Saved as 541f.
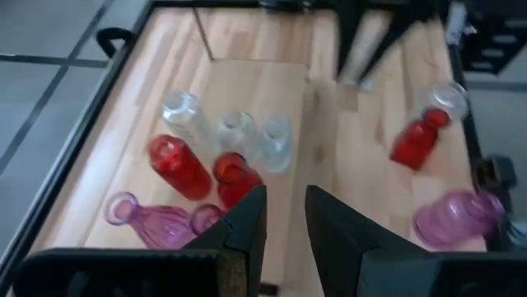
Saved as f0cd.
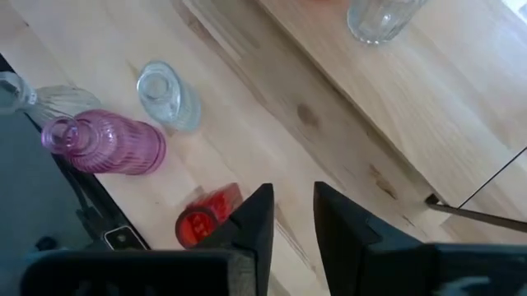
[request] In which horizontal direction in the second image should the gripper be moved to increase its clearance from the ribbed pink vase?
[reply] right
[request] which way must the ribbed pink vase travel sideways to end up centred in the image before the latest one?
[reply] left
